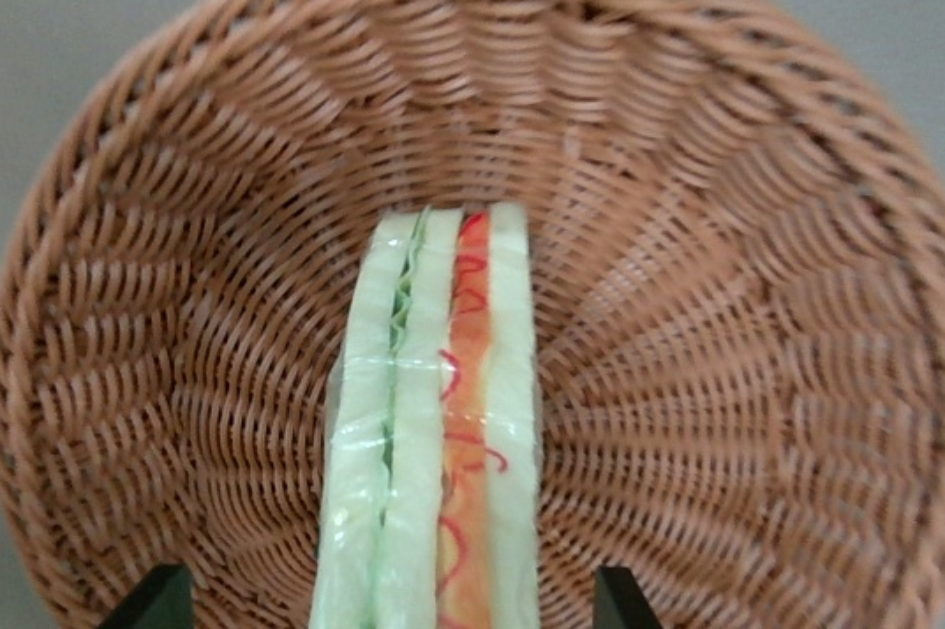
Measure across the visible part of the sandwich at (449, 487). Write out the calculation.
Physical size ≈ 5.1 cm
Opposite edges: (323, 487), (538, 487)
Size in the image = 538 − 323 = 215 px
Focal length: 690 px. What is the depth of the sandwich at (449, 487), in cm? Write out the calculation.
Distance = focal length × physical size / size in the image = 690 × 5.1 / 215 = 16.4 cm
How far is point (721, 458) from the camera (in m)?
0.236
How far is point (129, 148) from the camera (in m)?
0.186
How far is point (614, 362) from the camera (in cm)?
23.1
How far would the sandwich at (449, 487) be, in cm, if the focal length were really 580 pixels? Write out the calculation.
Distance = focal length × physical size / size in the image = 580 × 5.1 / 215 = 13.8 cm
